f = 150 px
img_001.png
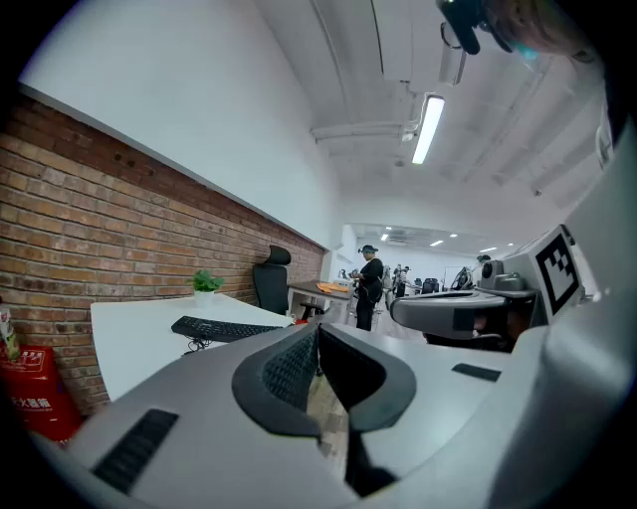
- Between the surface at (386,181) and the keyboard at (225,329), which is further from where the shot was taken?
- Farther: the surface at (386,181)
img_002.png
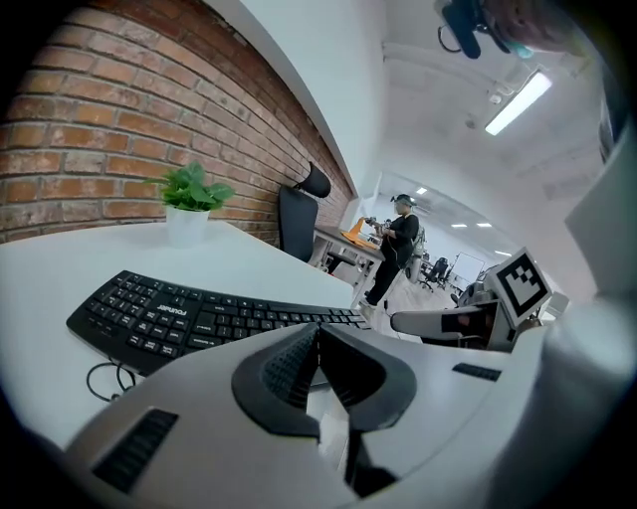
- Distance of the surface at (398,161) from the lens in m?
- 2.4 m.
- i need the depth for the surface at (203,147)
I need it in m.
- About 0.4 m from the camera.
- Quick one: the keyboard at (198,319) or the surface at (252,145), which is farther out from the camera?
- The surface at (252,145) lies farther out.
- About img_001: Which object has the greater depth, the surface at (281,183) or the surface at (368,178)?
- My answer is the surface at (368,178).
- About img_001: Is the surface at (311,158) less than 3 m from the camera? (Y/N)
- Y
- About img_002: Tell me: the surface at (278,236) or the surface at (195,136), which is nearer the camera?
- That would be the surface at (195,136).
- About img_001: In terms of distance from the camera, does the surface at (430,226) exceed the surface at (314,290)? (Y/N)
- Y
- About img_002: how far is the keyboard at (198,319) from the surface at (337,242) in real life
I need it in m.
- Around 1.3 m.
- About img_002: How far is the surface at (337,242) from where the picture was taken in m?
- Somewhere near 1.4 m.
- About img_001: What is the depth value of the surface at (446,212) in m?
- Estimated at 2.6 m.
